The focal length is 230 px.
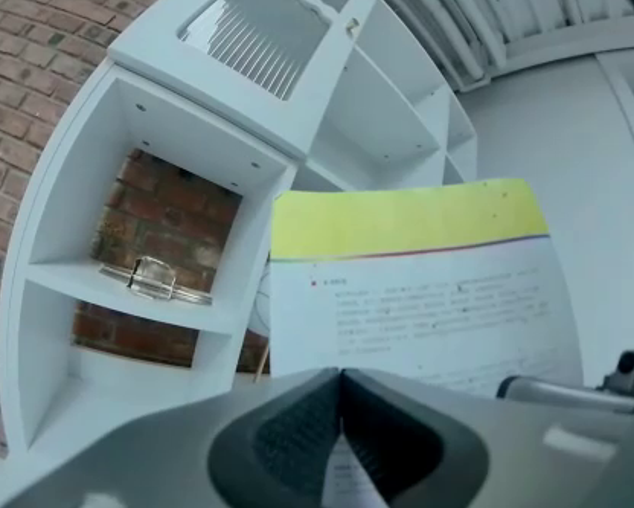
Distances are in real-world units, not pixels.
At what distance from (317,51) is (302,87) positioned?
0.096 m

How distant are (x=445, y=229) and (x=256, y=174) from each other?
329 mm

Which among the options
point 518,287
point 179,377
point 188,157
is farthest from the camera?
point 179,377

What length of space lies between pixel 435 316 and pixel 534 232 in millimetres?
93

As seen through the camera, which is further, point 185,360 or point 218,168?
point 185,360

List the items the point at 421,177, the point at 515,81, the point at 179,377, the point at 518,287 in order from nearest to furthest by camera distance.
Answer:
the point at 518,287, the point at 179,377, the point at 421,177, the point at 515,81

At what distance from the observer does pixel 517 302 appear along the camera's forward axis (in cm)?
11.0

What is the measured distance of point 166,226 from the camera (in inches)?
19.09

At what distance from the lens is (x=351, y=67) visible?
440 millimetres

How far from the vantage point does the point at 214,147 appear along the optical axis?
318 mm

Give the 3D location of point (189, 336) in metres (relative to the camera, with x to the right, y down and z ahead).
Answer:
(-0.311, 0.199, 0.509)

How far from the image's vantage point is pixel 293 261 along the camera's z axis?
0.440 feet

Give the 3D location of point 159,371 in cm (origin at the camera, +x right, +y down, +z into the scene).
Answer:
(-33.8, 24.8, 41.1)

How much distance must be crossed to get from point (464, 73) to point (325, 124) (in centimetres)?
120.1

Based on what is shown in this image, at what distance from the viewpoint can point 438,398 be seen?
0.061m

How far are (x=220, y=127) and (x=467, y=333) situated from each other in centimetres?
33.5

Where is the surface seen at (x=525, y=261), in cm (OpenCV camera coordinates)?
(13.3, 0.5, 11.4)

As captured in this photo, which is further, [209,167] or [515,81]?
[515,81]

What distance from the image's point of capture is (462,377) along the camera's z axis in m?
0.106

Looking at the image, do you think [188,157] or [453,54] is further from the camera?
[453,54]

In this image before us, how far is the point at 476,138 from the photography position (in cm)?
80.8

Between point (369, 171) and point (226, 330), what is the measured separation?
67.5cm

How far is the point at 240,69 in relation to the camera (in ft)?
0.854
